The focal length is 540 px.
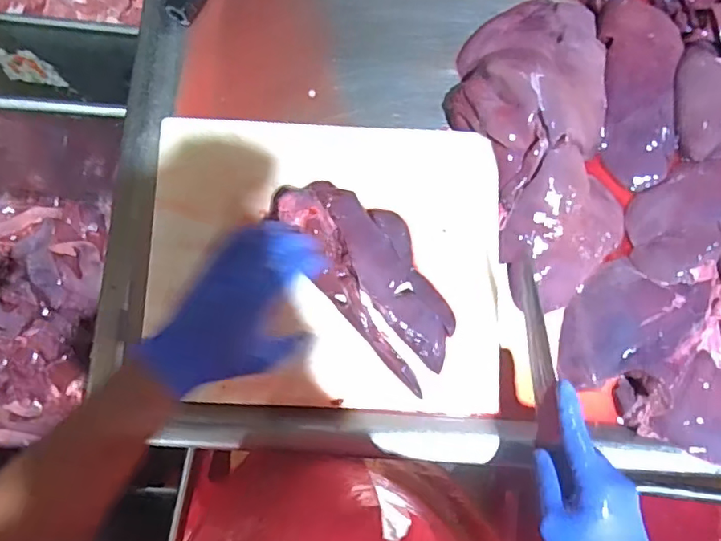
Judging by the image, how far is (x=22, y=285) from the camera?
1154 millimetres

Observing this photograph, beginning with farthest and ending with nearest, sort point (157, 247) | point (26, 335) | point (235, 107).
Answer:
point (26, 335), point (235, 107), point (157, 247)

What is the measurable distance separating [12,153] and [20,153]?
16 millimetres

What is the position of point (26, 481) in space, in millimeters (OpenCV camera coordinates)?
(-223, 141, 363)

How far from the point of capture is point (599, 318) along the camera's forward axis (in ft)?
1.919

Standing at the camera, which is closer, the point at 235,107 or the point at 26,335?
the point at 235,107

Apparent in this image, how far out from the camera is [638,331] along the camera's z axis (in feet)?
1.880

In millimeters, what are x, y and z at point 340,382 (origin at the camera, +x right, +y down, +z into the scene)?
(-20, 115, 561)

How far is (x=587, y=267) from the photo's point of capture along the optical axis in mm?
596

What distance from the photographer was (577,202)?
587 millimetres

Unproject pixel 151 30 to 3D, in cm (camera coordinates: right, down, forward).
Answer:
(-23.8, -27.4, 62.0)

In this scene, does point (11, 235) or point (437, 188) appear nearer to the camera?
point (437, 188)

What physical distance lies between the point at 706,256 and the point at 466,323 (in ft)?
0.876

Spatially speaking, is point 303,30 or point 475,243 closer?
point 475,243

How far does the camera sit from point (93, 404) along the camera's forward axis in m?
0.414

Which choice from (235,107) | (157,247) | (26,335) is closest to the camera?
(157,247)

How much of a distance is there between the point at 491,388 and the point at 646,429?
167mm

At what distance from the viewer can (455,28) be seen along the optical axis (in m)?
0.654

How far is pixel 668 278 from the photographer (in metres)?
0.586

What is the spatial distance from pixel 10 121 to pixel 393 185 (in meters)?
0.963

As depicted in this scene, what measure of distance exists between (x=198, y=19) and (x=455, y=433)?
54.6 centimetres

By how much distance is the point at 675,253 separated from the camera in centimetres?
58.8
